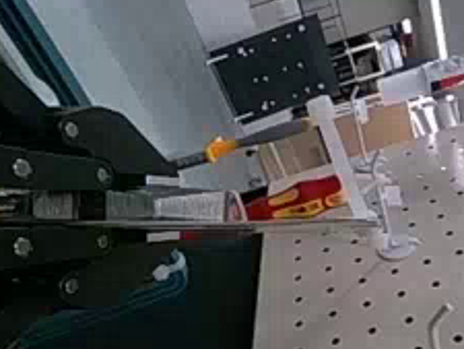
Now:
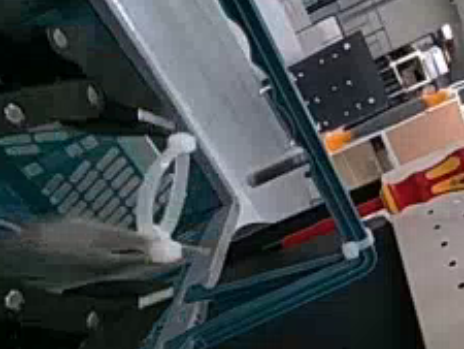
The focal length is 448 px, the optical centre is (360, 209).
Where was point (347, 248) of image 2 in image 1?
[158, 271]
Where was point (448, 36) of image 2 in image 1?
[407, 30]
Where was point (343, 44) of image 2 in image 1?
[298, 25]
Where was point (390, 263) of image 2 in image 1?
[252, 271]
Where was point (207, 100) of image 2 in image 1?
[146, 65]
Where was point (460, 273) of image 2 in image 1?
[301, 288]
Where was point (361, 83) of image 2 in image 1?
[312, 68]
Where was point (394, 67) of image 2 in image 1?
[350, 54]
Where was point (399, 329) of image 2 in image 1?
[238, 333]
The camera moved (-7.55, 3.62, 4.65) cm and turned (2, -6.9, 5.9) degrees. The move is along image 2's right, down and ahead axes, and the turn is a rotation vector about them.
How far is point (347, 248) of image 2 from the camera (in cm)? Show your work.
In image 1: (158, 271)
Lens distortion: small
With the camera's turn undone = (158, 271) rotated by (-2, 6.9, -5.9) degrees = (227, 301)
Parallax in x = 227 − 347 = -120 px
Pixels from centre = 227 − 360 = -133 px
Depth = (focal length × move right − pixels from centre × move ahead) / parallax = (448 × (-7.55) − (-133) × 4.65) / (-120) = (-3382.4 − (-618.45)) / (-120) = -2763.95 / (-120) = 23.0 cm
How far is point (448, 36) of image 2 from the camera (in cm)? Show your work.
In image 1: (407, 30)
Lens distortion: small
With the camera's turn undone = (407, 30) rotated by (-2, 6.9, -5.9) degrees = (443, 38)
Parallax in x = 443 − 448 = -5 px, too small to triangulate
Depth ≈ 676.3 cm
